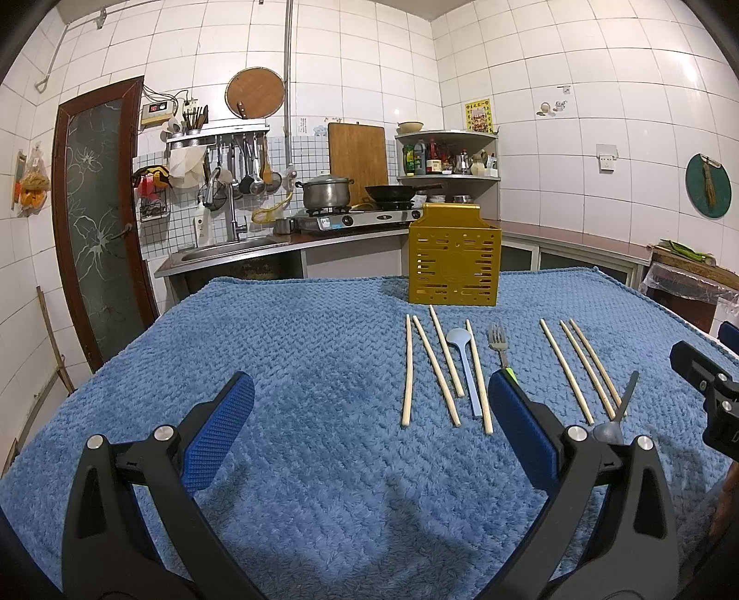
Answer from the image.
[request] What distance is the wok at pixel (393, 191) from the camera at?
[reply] roughly 152.6 cm
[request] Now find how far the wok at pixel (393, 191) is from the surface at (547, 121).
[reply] roughly 117.0 cm
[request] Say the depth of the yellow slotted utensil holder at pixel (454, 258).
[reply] roughly 43.7 cm
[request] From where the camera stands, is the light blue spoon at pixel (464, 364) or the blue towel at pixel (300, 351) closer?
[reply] the light blue spoon
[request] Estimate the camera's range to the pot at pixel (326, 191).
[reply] roughly 132.2 cm
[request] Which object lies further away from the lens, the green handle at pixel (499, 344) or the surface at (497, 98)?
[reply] the surface at (497, 98)
